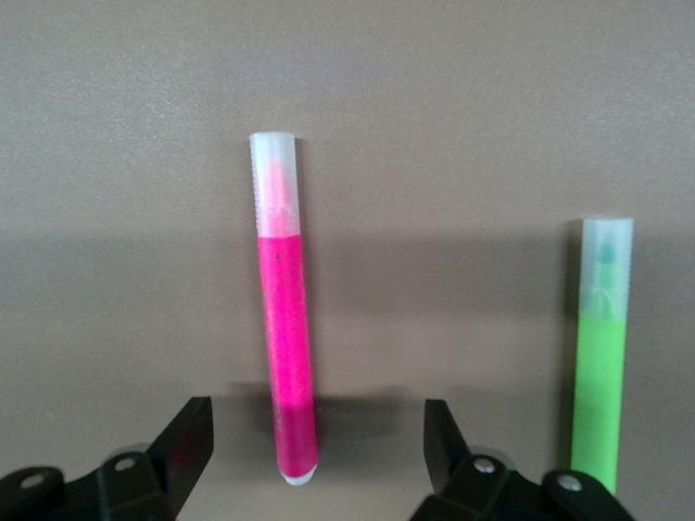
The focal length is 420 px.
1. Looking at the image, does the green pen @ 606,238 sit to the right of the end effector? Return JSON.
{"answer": true}
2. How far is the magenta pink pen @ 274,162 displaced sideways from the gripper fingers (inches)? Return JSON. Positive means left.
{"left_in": 0.6}
